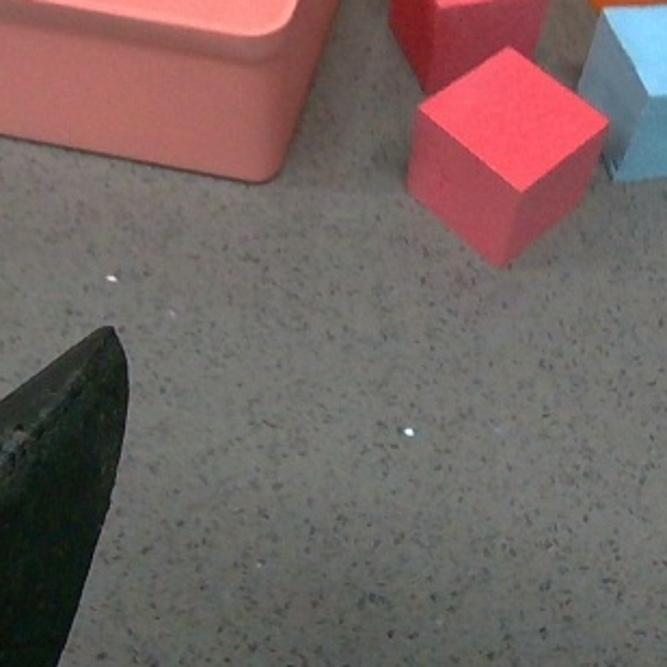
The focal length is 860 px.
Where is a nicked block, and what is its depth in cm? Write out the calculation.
Location: (504, 141)
Edge pixels: (443, 219), (559, 85)
Span in the image = √((559 − 443)² + (219 − 85)²) = 177 px
Real span ≈ 7.7 cm
Depth = focal length × real span ÷ span in the image = 860 × 7.7 ÷ 177 = 37.4 cm
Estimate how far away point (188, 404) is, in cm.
32.7
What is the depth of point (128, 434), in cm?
31.8
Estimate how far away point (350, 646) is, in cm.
27.9
